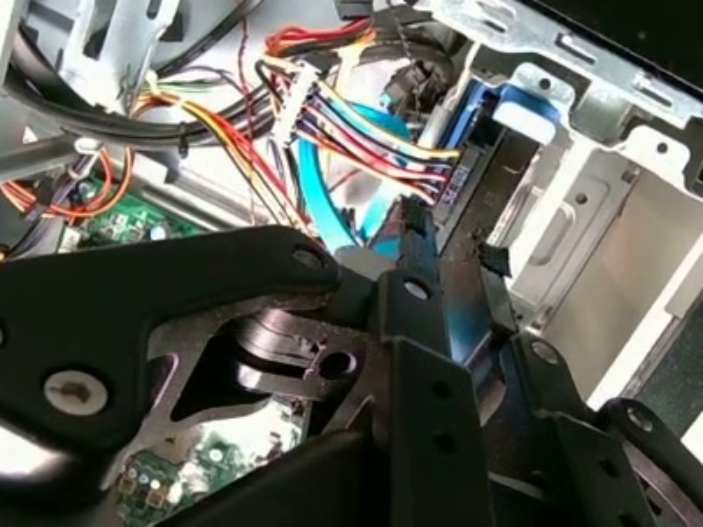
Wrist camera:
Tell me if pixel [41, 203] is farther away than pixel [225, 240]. yes
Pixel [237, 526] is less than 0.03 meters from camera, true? no
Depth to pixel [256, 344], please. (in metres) 0.107
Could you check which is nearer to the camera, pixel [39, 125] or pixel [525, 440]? pixel [525, 440]
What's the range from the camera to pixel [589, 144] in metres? 0.192
